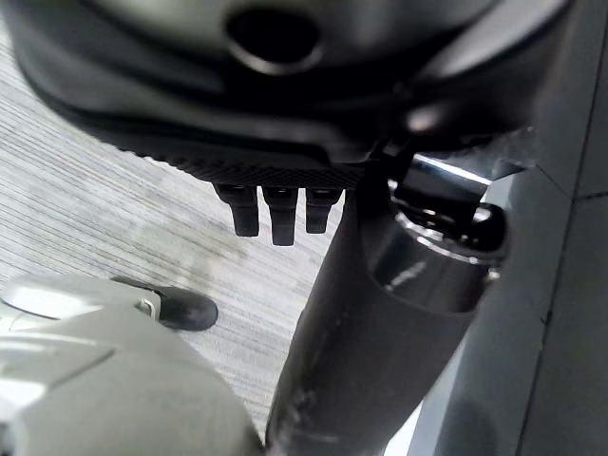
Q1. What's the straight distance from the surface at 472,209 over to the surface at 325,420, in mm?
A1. I'd say 84 millimetres.

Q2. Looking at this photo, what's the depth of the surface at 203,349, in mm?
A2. Roughly 566 millimetres.

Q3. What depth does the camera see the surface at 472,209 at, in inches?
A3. Maybe 2.9 inches.

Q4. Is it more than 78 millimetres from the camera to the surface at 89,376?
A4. yes

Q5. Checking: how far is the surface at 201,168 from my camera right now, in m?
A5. I'd say 0.075 metres.

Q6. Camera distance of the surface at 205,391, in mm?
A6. Depth: 125 millimetres.

